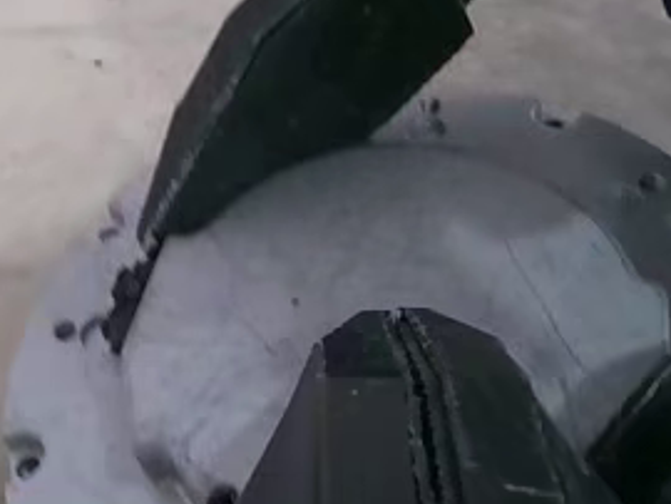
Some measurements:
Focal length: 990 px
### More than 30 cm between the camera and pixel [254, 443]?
No

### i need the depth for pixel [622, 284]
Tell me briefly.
In camera coordinates, pixel [622, 284] has a depth of 11.7 cm.

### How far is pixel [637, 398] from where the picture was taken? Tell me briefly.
In this image, the depth of pixel [637, 398] is roughly 9.1 cm.

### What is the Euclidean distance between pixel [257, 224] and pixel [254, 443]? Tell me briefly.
From pixel [257, 224] to pixel [254, 443] it is 3.1 cm.

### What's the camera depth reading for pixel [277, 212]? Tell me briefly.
Seen from the camera, pixel [277, 212] lies at a depth of 12.7 cm.

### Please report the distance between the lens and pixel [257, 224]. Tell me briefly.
Looking through the camera, pixel [257, 224] is about 12.7 cm away.

